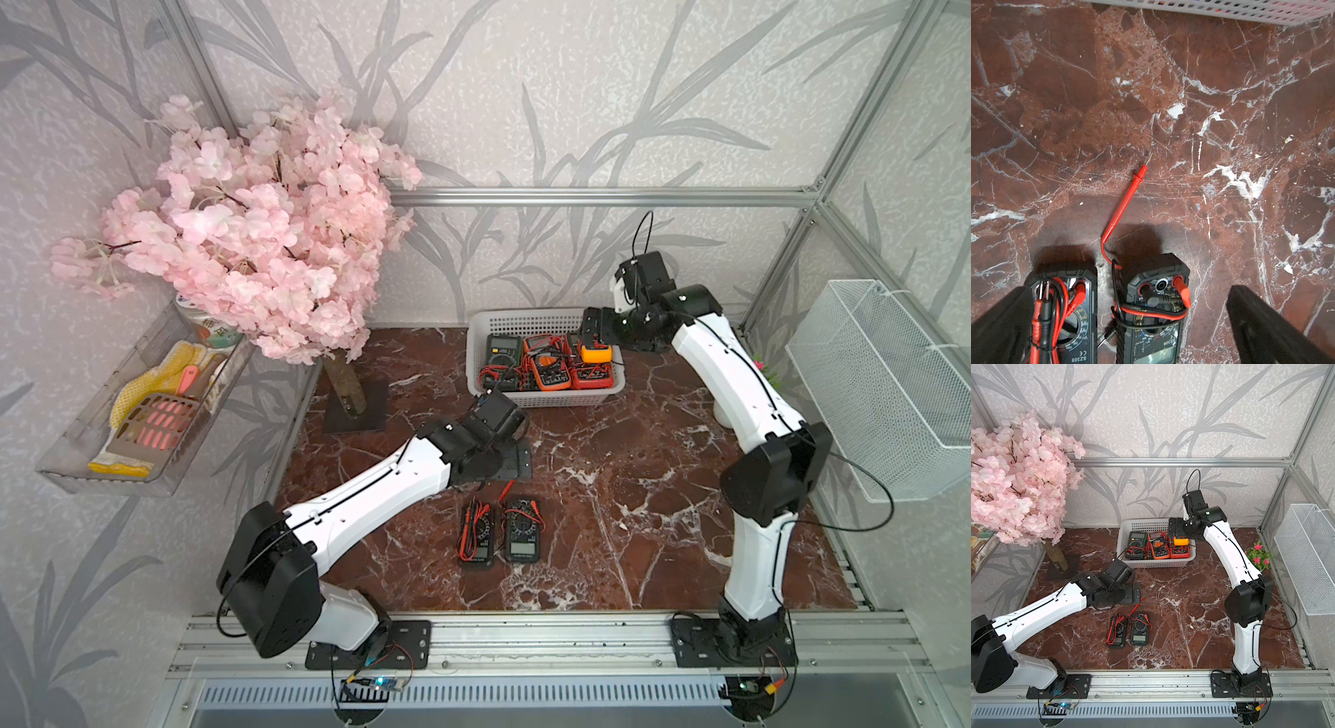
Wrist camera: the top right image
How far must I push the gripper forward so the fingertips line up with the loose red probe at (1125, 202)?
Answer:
12.1 cm in the pointing direction.
